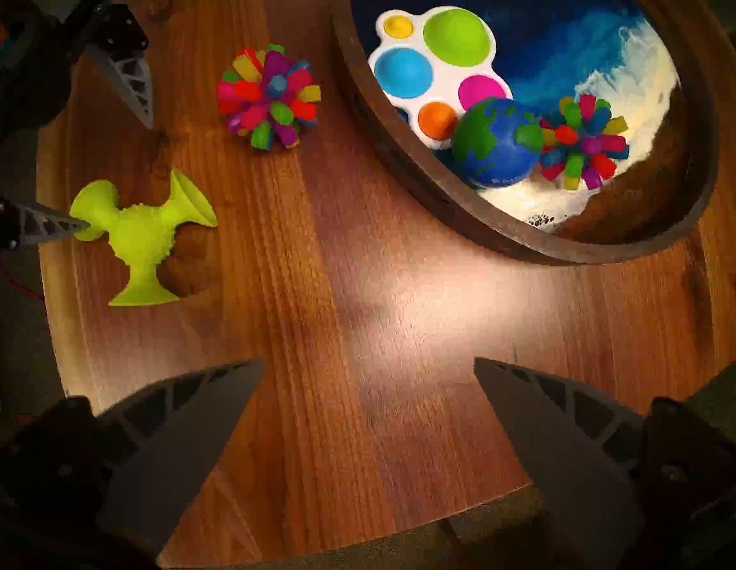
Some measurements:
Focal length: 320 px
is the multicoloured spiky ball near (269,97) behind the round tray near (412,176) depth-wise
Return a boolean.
False
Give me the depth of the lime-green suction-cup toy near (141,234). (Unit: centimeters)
20.4
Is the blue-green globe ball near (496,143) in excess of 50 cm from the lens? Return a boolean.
False
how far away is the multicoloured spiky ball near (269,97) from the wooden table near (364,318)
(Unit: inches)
7.0
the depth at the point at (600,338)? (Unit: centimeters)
27.4
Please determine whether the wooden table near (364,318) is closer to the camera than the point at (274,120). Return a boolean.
False
